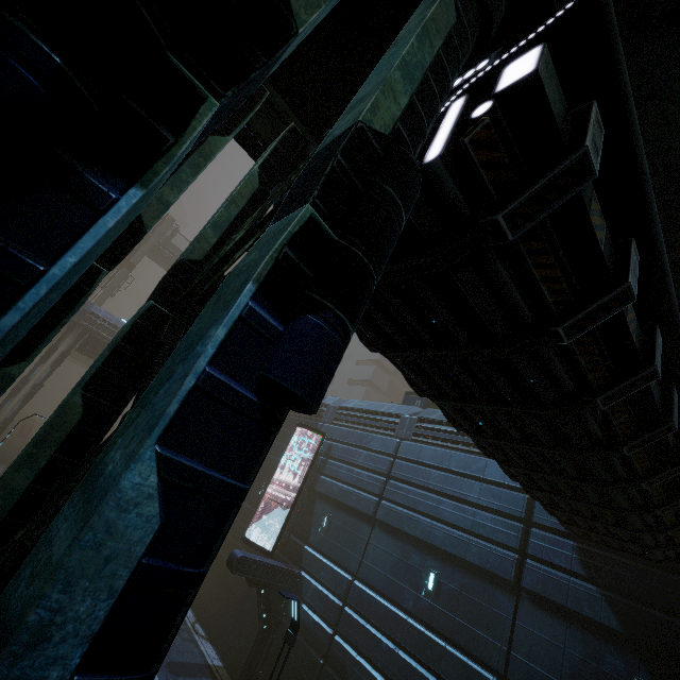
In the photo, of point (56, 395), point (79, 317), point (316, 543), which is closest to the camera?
point (316, 543)

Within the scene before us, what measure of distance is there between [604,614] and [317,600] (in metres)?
10.3

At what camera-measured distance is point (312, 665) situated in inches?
507

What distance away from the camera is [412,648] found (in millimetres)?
11086

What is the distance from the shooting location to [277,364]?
114 centimetres

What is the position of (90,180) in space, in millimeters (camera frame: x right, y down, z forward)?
(-622, -399, 848)

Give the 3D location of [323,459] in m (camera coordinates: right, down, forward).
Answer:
(-0.92, 6.65, 18.91)

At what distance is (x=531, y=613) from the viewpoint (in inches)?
388

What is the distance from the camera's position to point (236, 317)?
1072 mm

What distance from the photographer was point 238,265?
4.60 feet

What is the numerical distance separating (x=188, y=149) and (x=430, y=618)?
48.5 ft

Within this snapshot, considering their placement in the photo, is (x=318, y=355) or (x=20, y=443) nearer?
(x=318, y=355)

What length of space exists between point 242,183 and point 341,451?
16468mm

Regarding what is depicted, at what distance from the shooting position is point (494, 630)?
10180mm

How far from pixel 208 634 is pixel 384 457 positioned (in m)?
13.1

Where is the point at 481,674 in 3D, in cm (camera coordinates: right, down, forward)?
(403, 949, 966)

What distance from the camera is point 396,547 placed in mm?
13570

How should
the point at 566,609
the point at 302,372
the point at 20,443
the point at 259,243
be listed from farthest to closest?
1. the point at 20,443
2. the point at 566,609
3. the point at 259,243
4. the point at 302,372

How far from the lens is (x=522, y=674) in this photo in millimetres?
9281

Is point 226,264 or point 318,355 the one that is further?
point 226,264

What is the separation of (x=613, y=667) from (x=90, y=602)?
12830 millimetres

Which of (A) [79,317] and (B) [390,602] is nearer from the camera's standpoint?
(B) [390,602]

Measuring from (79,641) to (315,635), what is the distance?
1682 cm
